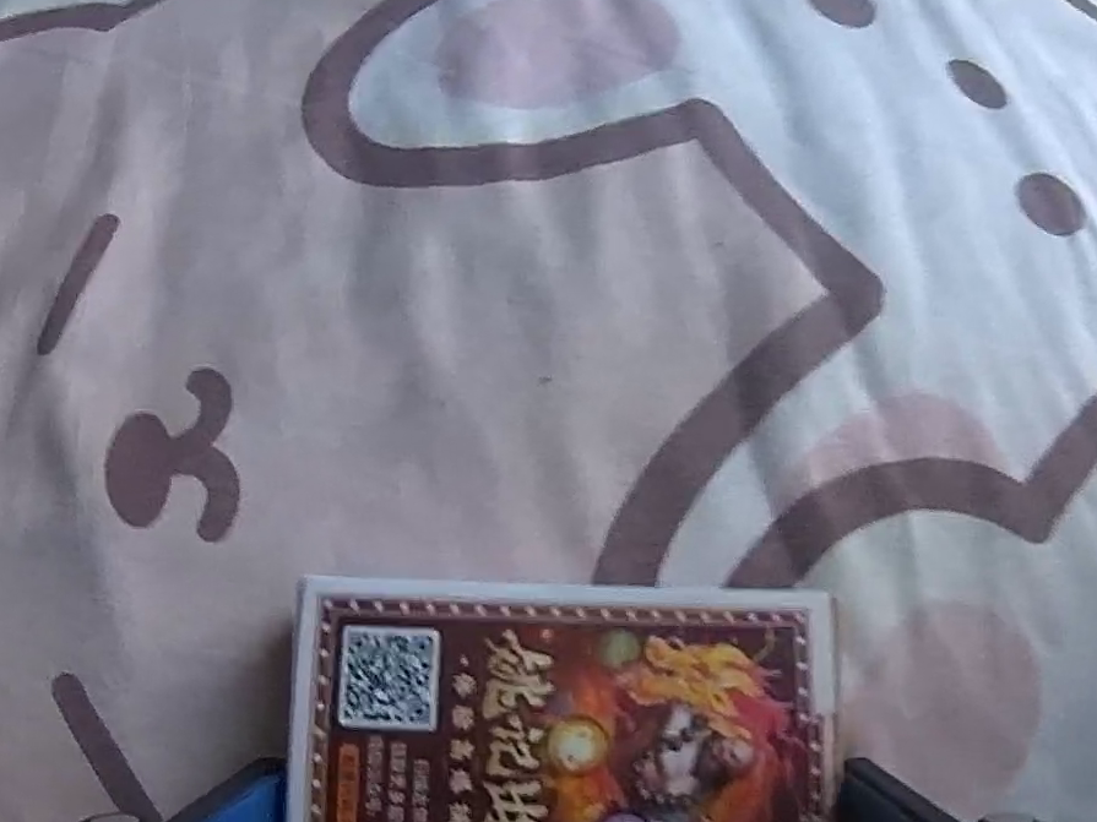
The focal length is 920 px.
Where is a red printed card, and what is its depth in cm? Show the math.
Location: (508, 763)
Endpoints: (290, 759), (834, 773)
Size in the image = √((834 − 290)² + (773 − 759)²) = 544 px
True size ≈ 8.0 cm
Depth = focal length × true size / size in the image = 920 × 8.0 / 544 = 13.5 cm
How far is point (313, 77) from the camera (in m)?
0.20
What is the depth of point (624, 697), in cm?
13.1
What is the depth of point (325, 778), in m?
0.13
